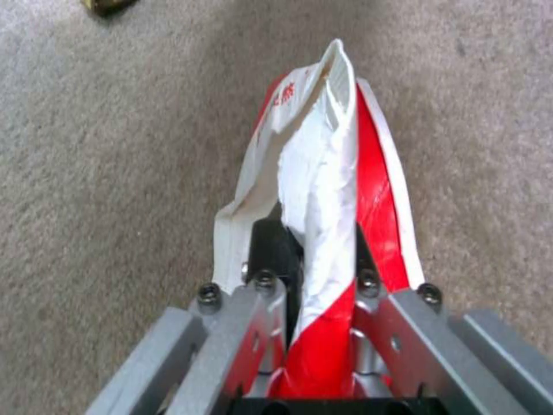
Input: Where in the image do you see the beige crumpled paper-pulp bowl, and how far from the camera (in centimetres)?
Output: I can't see the beige crumpled paper-pulp bowl here.
Input: Find the carpet. Give the pixel, then the depth in centimetres.
Output: (115, 173), 17.0 cm
